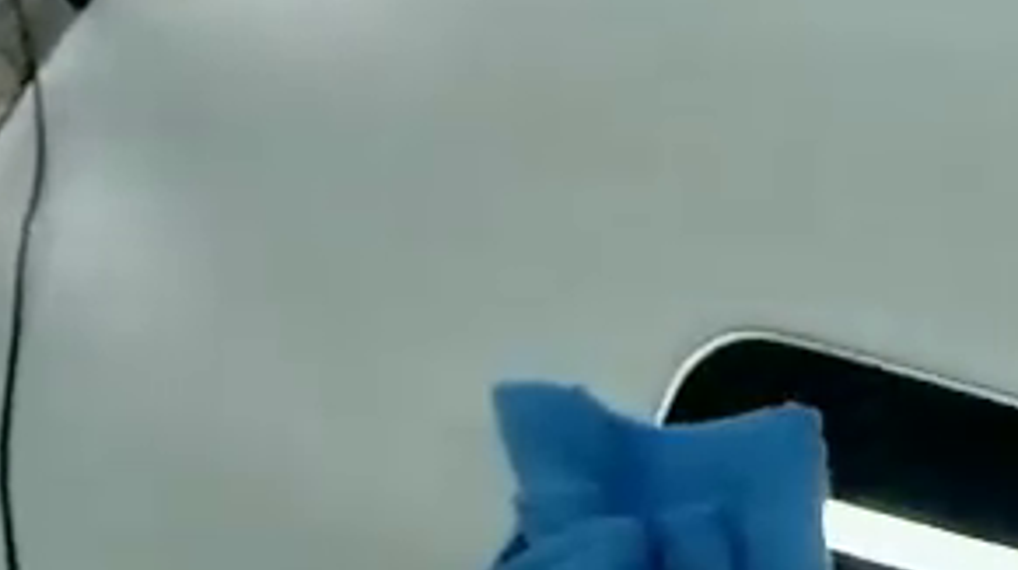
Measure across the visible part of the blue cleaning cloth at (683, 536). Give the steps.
Physical span ≈ 4.8 cm
Opposite edges: (516, 534), (820, 539)
Span in pixels = √((820 − 516)² + (539 − 534)²) = 304 px
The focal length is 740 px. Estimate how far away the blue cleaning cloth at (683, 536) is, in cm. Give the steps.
Depth = focal length × physical span / span in pixels = 740 × 4.8 / 304 = 11.7 cm
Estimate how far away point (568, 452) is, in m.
0.119
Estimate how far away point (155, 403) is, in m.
0.216
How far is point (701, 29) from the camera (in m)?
0.202
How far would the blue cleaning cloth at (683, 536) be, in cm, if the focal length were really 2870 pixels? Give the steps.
Depth = focal length × physical span / span in pixels = 2870 × 4.8 / 304 = 45.3 cm
